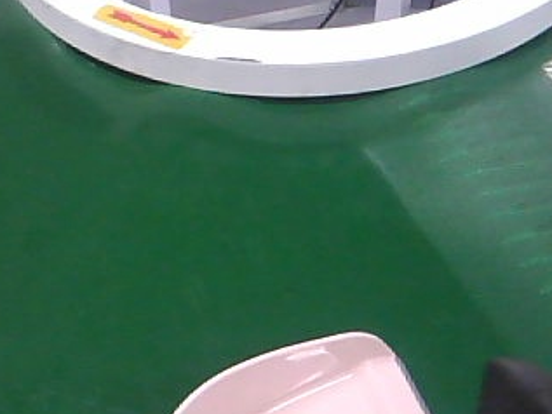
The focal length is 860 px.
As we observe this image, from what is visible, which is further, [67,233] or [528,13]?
[528,13]

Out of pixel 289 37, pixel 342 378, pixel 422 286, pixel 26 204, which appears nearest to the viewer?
pixel 342 378

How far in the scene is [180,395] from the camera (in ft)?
1.57

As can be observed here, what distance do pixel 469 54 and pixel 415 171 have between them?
11.2 cm

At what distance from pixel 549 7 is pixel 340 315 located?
30.7cm

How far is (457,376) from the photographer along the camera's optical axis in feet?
1.59

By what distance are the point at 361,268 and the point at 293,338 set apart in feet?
0.21

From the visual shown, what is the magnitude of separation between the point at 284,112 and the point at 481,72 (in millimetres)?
149

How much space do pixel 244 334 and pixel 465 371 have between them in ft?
0.41

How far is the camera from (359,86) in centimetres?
63.2

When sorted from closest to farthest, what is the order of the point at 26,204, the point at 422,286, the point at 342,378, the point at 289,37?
the point at 342,378
the point at 422,286
the point at 26,204
the point at 289,37

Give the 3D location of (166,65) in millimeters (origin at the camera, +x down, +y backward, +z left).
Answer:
(-105, -632, 81)

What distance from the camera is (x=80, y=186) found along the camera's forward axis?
0.58m

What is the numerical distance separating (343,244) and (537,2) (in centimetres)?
24.9

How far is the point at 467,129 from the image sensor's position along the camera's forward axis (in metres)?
0.62

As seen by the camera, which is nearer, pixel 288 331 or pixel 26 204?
pixel 288 331

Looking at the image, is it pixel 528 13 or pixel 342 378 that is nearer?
pixel 342 378

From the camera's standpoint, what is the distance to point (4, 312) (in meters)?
0.52

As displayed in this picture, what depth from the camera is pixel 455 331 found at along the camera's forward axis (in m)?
0.51

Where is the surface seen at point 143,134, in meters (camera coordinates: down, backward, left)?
(-0.052, -0.618, 0.096)

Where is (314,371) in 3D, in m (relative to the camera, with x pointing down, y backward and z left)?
(0.089, -0.470, -0.020)

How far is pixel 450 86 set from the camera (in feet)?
2.12

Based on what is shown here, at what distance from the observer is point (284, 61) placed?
61.3cm
